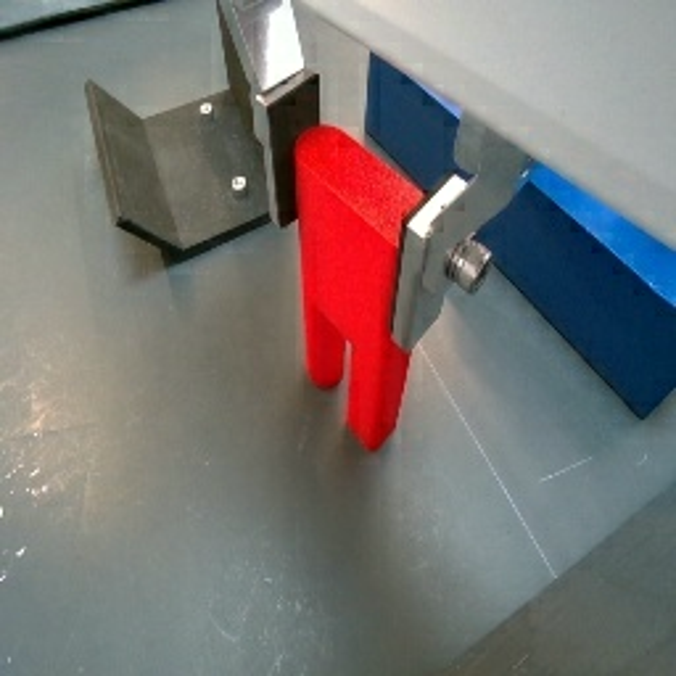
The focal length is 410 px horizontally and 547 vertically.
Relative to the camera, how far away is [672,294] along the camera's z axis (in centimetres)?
17.4

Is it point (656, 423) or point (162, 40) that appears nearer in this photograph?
point (656, 423)

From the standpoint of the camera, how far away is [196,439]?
0.655 feet

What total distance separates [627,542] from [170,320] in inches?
9.12

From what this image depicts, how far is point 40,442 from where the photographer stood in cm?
19.9

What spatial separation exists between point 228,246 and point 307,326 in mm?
95

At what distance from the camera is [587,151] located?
0.064 meters

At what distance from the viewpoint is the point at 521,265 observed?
0.232 m

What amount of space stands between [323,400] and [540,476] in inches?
4.15

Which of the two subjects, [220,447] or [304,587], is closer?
[304,587]

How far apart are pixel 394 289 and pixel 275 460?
99 millimetres

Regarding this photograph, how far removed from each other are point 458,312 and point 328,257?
4.47 inches

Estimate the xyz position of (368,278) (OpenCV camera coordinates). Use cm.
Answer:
(1.2, -1.4, 13.4)

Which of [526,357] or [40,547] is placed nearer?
[40,547]

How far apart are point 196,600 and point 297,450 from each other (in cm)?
6.3

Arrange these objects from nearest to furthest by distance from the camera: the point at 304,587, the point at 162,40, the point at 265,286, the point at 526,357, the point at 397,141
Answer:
the point at 304,587
the point at 526,357
the point at 265,286
the point at 397,141
the point at 162,40

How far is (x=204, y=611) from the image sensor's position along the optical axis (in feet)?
0.543

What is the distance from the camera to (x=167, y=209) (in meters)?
0.262

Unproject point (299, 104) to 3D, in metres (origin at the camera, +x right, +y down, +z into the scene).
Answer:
(-0.010, -0.058, 0.136)

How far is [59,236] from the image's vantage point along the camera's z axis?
0.264m

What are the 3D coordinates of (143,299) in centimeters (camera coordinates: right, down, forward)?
(-10.9, -1.7, 24.0)

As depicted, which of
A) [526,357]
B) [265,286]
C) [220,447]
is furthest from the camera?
[265,286]

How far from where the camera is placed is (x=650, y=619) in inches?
5.38
